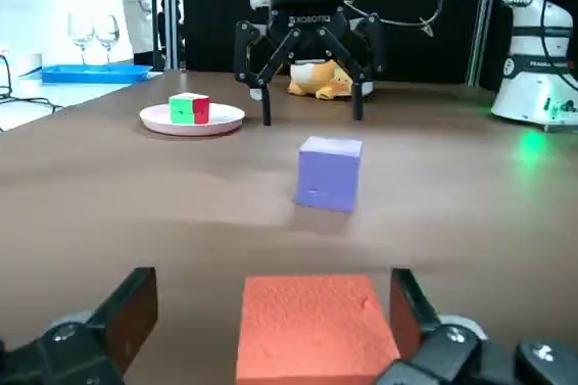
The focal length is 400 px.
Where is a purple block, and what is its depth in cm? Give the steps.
Location: (330, 160)
Opposite edges: (324, 208), (331, 139)
Size in the image = sqrt((331 - 324)^2 + (208 - 139)^2) = 69 px
Actual size: about 7.4 cm
Distance = focal length * actual size / size in the image = 400 * 7.4 / 69 = 42.9 cm
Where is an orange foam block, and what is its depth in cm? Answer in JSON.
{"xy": [311, 329], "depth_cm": 15.8}
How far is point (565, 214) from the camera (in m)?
0.42
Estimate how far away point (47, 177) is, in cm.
45.6
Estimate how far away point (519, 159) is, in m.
0.62
